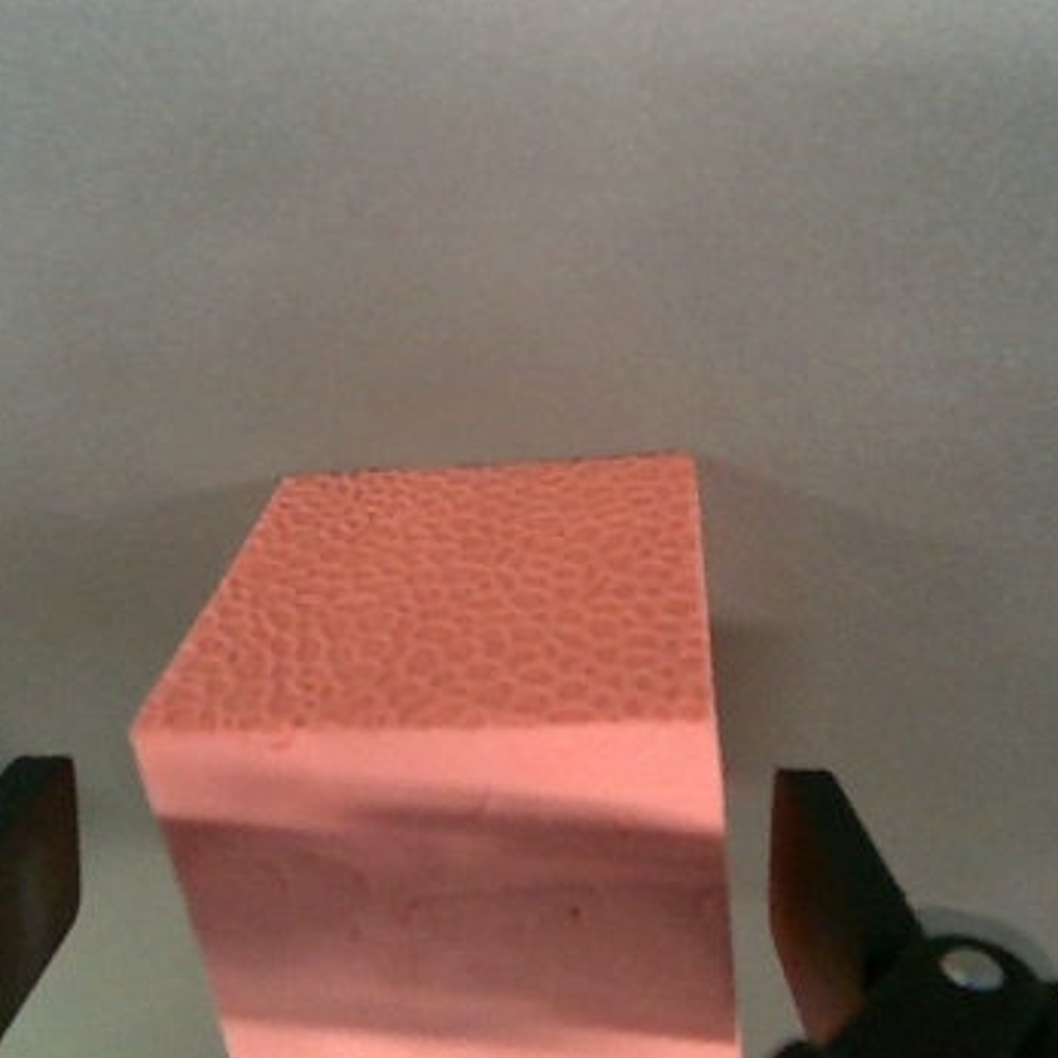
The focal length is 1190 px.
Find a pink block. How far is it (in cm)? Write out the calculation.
Position in the image: (425, 733)
Edges: (154, 810), (717, 774)
Size in the image = sqrt((717 - 154)^2 + (810 - 774)^2) = 564 px
True size ≈ 5.8 cm
Depth = focal length * true size / size in the image = 1190 * 5.8 / 564 = 12.2 cm
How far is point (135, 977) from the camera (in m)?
0.215
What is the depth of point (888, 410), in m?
0.159
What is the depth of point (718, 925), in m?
0.120
